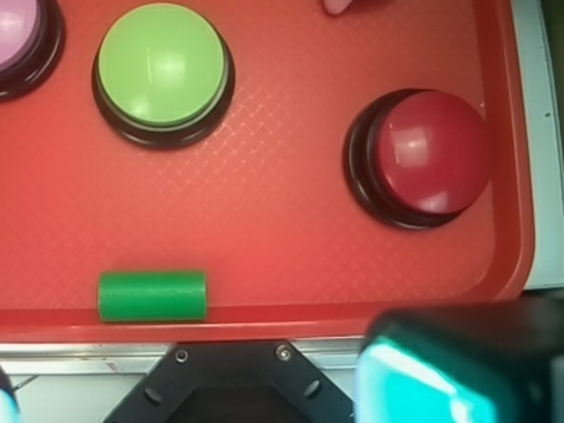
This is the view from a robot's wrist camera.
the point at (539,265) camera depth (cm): 33.2
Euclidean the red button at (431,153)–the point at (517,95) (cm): 8.9
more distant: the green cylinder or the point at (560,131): point at (560,131)
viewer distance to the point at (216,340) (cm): 26.7
